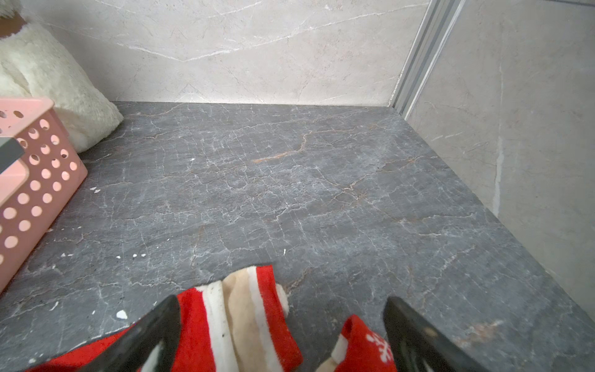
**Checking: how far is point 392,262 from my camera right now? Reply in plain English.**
Looking through the camera, point 392,262 is about 20.3 centimetres away.

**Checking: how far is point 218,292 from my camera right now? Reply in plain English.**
Looking through the camera, point 218,292 is about 16.1 centimetres away.

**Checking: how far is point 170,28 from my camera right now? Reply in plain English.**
Looking through the camera, point 170,28 is about 34.2 centimetres away.

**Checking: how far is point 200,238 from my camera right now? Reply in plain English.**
Looking through the camera, point 200,238 is about 20.5 centimetres away.

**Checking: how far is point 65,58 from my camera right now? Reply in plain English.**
Looking through the camera, point 65,58 is about 25.3 centimetres away.

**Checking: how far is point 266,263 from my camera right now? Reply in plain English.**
Looking through the camera, point 266,263 is about 19.2 centimetres away.

